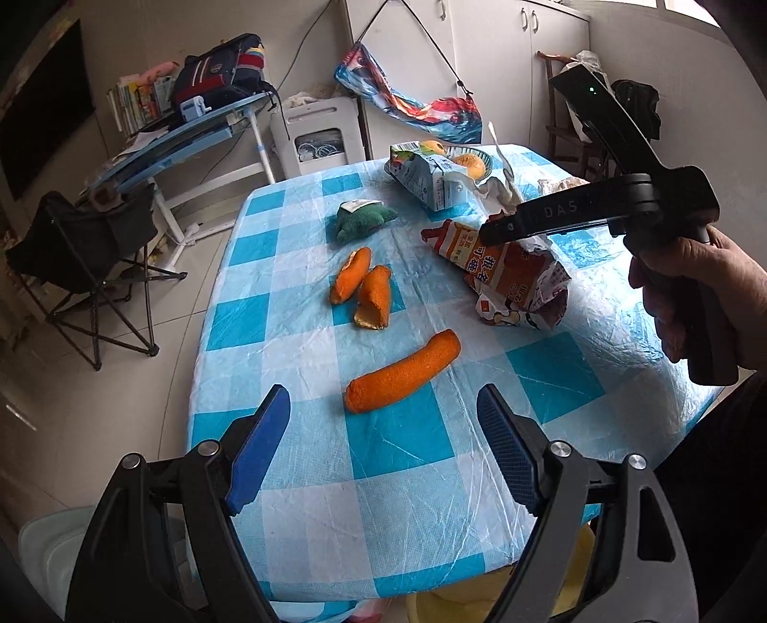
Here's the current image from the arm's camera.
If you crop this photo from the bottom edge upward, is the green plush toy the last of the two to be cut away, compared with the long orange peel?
Yes.

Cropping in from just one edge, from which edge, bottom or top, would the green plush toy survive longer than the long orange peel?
Bottom.

